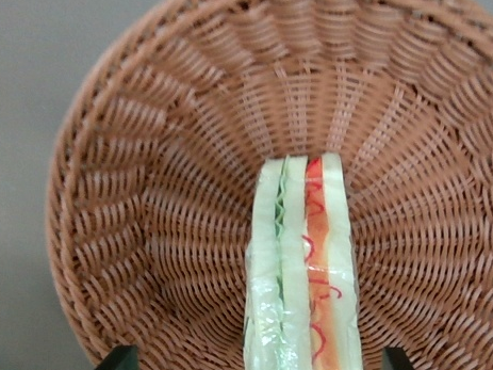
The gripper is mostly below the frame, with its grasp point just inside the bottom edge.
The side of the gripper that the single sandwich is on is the right.
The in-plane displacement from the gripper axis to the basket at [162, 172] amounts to 72 mm to the left and 66 mm up.
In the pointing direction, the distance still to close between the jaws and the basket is 115 mm.
